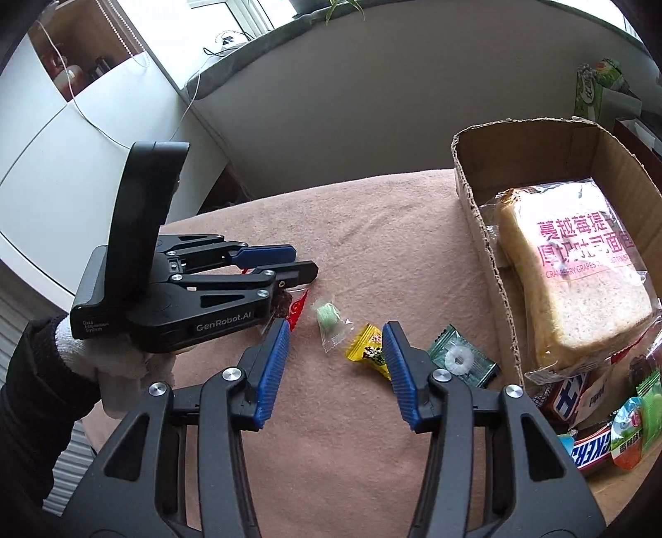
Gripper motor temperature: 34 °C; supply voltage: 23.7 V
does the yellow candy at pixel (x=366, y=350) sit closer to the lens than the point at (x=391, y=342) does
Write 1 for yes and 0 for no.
0
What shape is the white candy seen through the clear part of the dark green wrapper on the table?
It is ring-shaped, with a hole in the middle.
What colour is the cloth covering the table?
The cloth is a dusty pink.
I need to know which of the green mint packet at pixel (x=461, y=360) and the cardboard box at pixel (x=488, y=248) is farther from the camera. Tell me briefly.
The green mint packet is more distant.
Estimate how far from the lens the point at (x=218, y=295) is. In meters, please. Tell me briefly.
That's 0.129 meters.
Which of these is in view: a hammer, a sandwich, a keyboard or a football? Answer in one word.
Sandwich
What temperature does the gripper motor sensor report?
The gripper motor temperature is 34 °C.
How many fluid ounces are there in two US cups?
16 fluid ounces
